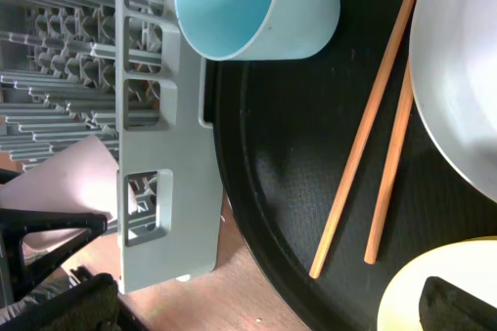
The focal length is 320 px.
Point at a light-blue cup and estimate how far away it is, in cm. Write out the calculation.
Position in the image: (236, 29)
Opposite edges: (182, 30), (334, 30)
Apparent size = 334 - 182 = 152 px
True size ≈ 9.6 cm
Distance = focal length * true size / apparent size = 320 * 9.6 / 152 = 20.2 cm
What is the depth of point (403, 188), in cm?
20.4
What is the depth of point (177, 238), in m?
0.292
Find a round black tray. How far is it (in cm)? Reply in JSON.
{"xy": [288, 103], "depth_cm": 24.9}
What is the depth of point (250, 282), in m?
0.313
